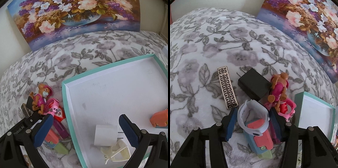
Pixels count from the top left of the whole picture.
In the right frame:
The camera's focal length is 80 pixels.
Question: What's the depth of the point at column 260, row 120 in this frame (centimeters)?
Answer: 12.6 centimeters

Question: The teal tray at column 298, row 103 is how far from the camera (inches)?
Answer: 6.4 inches

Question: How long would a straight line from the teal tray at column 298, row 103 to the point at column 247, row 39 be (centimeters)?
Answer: 22.4 centimeters

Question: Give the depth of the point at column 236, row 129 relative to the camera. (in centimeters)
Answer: 12.8 centimeters

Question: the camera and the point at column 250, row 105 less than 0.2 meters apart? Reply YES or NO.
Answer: YES

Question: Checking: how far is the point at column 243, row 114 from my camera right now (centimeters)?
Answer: 13.3 centimeters

